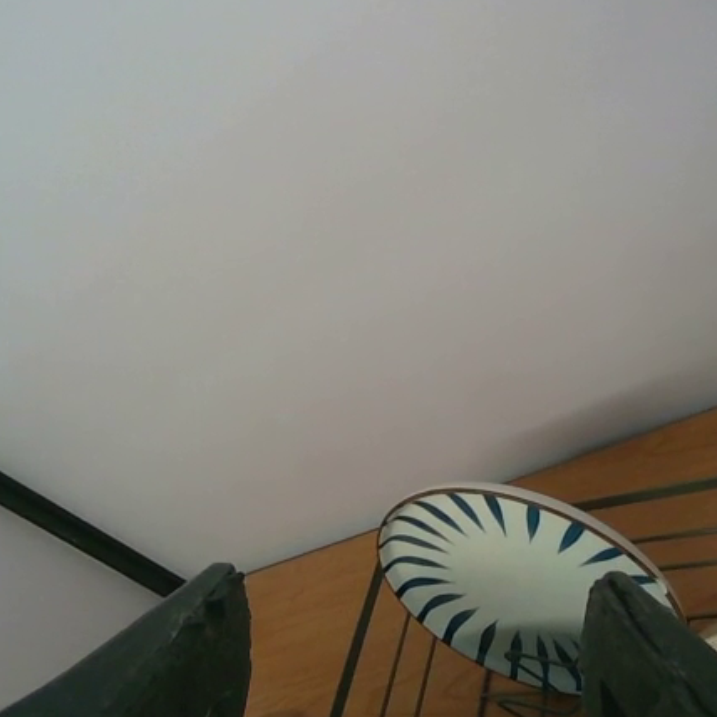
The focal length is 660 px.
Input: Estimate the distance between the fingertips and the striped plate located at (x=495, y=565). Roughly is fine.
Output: About 34 centimeters
